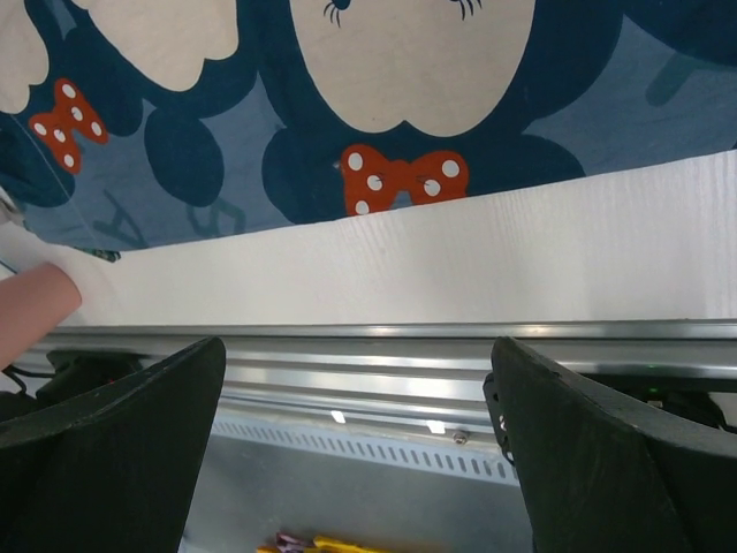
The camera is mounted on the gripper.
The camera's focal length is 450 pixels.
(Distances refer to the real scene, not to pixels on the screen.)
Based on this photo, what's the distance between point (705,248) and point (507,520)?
28.8 centimetres
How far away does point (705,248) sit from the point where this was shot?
21.1 centimetres
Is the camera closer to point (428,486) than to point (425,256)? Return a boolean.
False
